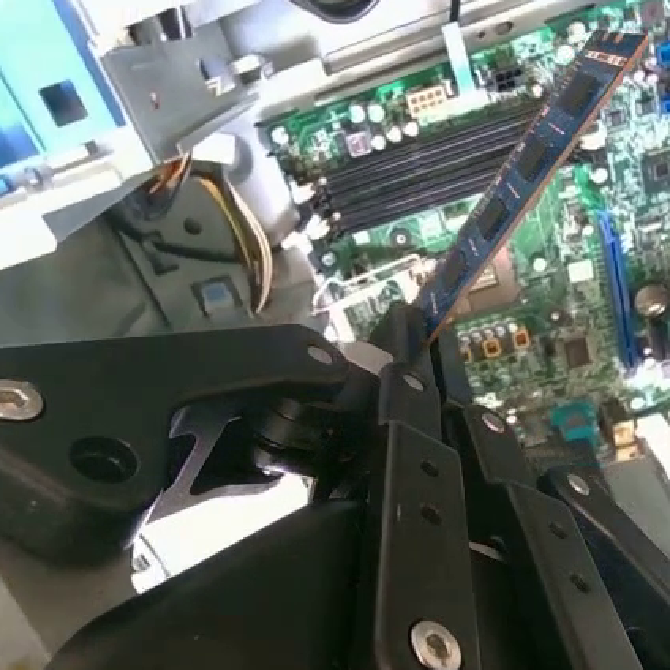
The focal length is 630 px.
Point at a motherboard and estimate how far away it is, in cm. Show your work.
Position in the image: (613, 313)
Opposite edges: (495, 46), (621, 458)
Size in the image = √((621 - 495)² + (458 - 46)²) = 431 px
True size ≈ 25.2 cm
Distance = focal length × true size / size in the image = 630 × 25.2 / 431 = 36.8 cm
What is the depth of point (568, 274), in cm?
36.8
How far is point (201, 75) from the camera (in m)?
0.26
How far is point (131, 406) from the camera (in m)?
0.08
